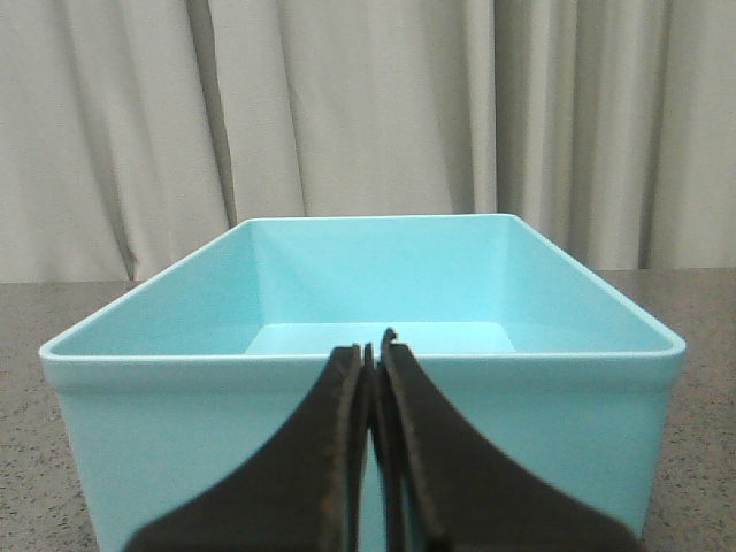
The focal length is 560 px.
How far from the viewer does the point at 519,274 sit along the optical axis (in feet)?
1.416

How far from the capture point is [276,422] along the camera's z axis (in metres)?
0.209

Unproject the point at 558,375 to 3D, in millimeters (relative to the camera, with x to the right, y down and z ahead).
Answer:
(65, 43, 195)

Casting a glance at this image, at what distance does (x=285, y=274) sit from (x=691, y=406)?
330mm

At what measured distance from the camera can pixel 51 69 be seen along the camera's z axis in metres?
0.654

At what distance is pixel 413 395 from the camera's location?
0.314 ft

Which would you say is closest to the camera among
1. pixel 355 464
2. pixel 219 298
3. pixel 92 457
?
pixel 355 464

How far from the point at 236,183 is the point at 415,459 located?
0.633 metres

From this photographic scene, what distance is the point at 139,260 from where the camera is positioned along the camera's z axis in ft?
2.355

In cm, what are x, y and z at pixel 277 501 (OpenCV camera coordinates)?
(-1.0, 2.7, 6.2)

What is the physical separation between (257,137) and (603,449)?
1.786 ft

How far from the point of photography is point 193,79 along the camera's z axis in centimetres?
65.0

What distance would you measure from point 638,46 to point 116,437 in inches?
25.96

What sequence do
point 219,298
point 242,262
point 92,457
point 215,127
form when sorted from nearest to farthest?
point 92,457, point 219,298, point 242,262, point 215,127

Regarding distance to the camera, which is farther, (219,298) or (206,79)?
(206,79)

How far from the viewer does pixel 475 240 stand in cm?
50.0

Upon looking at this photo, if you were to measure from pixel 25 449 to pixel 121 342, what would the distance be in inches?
5.13

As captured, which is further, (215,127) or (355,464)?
(215,127)

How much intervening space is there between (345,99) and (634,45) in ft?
1.091

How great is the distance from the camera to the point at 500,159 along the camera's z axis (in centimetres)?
70.3

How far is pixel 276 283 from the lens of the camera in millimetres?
519

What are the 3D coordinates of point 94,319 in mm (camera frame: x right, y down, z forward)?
(-124, 31, 256)

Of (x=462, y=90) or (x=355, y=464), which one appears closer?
(x=355, y=464)
